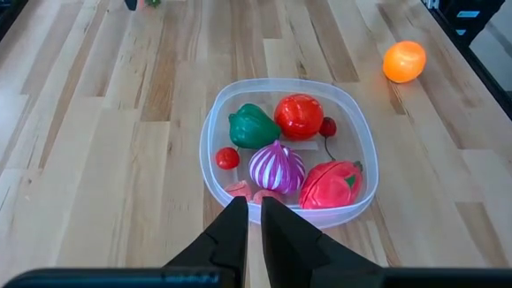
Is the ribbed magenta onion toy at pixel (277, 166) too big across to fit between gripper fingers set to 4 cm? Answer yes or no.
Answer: yes
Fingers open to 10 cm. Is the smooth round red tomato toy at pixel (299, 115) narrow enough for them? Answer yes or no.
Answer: yes
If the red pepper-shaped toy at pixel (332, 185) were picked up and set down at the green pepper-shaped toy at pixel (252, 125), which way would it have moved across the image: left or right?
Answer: left
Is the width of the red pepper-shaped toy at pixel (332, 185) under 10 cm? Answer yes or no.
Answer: yes
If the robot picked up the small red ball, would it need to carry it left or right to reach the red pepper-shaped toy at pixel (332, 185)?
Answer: right
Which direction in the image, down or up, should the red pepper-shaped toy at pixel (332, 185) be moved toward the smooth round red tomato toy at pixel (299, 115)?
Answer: up
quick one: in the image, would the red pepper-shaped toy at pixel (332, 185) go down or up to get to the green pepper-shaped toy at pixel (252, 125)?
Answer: up
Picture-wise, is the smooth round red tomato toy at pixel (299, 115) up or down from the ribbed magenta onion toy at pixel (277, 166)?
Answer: up
